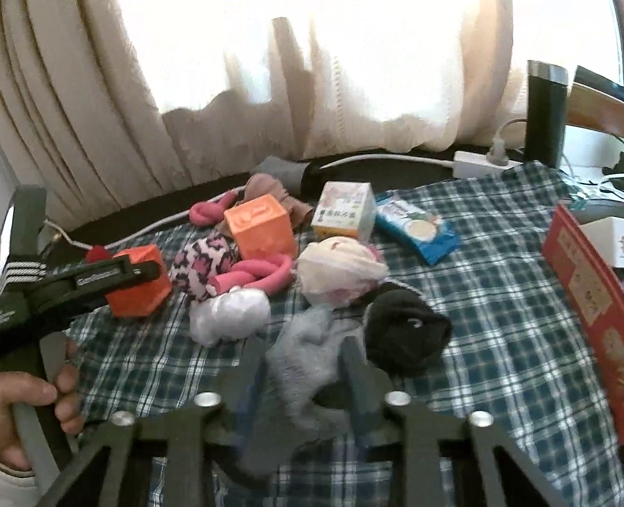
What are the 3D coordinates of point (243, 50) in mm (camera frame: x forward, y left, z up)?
(334, 96, 301)

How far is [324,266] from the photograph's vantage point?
204 mm

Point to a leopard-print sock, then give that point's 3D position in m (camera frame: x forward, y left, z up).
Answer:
(203, 266), at (0.215, 0.085, -0.009)

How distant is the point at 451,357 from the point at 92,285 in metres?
0.248

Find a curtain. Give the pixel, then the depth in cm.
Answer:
(119, 93), 35.8 cm

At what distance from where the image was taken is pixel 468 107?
364mm

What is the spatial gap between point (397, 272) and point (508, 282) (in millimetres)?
104

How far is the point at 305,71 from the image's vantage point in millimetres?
395

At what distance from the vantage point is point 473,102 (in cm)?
35.5

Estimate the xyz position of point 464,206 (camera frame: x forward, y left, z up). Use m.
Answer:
(0.305, -0.182, 0.059)

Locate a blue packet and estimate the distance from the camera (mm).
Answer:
(418, 231), 253 mm

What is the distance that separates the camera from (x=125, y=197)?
516mm

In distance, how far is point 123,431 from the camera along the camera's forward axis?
0.178 feet

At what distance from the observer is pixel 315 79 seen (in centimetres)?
37.6

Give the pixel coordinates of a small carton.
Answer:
(346,217)

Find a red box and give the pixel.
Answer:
(604, 326)

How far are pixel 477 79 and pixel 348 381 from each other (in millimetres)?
473

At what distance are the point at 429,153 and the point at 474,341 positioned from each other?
344 millimetres

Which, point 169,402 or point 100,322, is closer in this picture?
point 169,402

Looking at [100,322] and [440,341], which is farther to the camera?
[100,322]

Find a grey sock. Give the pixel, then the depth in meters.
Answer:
(301, 373), 0.100 meters

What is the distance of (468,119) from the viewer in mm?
375

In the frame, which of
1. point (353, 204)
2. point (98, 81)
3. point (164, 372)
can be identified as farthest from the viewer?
point (98, 81)
